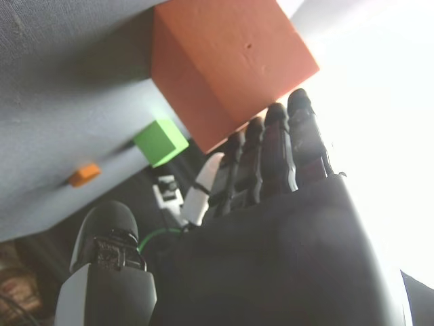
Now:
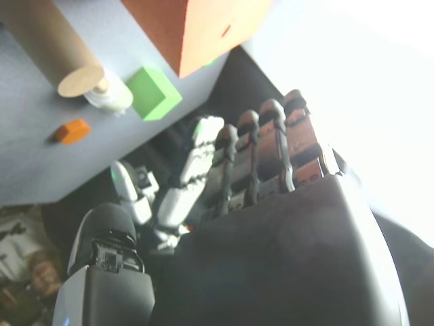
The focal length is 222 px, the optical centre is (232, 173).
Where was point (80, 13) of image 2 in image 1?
[119, 95]
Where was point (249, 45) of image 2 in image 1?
hidden
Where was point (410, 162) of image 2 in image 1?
[386, 201]
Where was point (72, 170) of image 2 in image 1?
[69, 203]
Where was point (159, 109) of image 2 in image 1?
[167, 156]
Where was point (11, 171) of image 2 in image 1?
[18, 213]
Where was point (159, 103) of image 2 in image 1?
[169, 152]
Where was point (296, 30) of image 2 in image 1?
hidden
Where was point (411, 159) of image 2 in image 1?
[387, 198]
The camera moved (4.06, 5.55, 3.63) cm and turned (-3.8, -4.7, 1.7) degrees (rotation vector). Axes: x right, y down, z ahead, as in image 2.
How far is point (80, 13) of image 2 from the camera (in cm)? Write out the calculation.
Same point in image 1: (119, 95)
Lens distortion: small
With the camera's turn undone = (119, 95) rotated by (3.8, 4.7, -1.7) degrees = (136, 85)
Shift in y = 85 - 13 = 72 px
Pixels from centre = 85 - 173 = -88 px
Depth = (focal length * move down - pixels from centre * move ahead) / shift = (222 * 5.55 - (-88) * 3.63) / 72 = (1232.1 - (-319.44)) / 72 = 1551.54 / 72 = 21.5 cm
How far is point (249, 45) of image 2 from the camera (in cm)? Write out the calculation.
Same point in image 1: hidden, so can't triangulate
Estimated depth ≈ 65.2 cm
